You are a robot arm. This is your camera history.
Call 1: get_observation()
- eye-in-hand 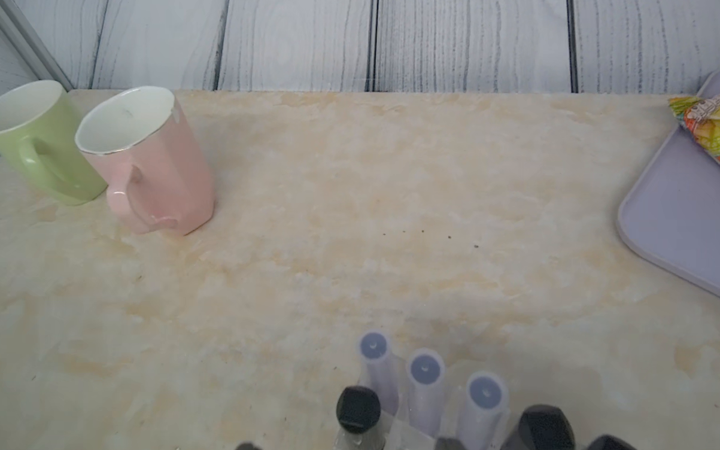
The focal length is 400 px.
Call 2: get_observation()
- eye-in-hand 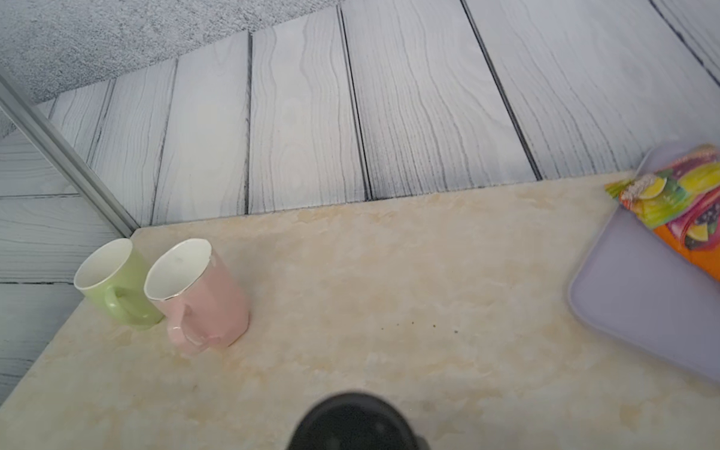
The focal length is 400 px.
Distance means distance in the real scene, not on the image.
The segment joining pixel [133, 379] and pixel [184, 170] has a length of 307 mm.
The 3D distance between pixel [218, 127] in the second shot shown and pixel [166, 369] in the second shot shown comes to 320 mm.
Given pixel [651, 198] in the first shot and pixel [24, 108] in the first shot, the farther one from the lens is pixel [24, 108] in the first shot.
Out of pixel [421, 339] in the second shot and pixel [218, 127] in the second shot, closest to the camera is pixel [421, 339] in the second shot.
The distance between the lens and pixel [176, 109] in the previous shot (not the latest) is 313 mm.
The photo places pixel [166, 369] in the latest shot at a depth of 475 mm.
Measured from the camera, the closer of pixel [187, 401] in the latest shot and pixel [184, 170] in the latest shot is pixel [187, 401] in the latest shot.
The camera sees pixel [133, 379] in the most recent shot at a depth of 481 mm.
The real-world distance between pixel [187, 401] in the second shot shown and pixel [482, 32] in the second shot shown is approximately 506 mm.
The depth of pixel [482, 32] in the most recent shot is 461 mm.
